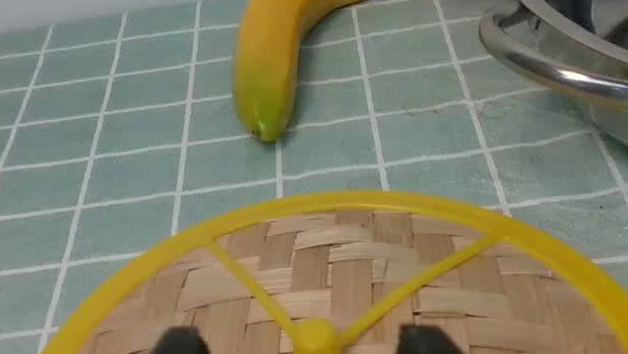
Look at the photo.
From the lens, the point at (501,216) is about 34.6 centimeters away.
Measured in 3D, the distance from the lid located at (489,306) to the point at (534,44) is 12.7 centimeters.
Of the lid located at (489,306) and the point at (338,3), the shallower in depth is the lid located at (489,306).
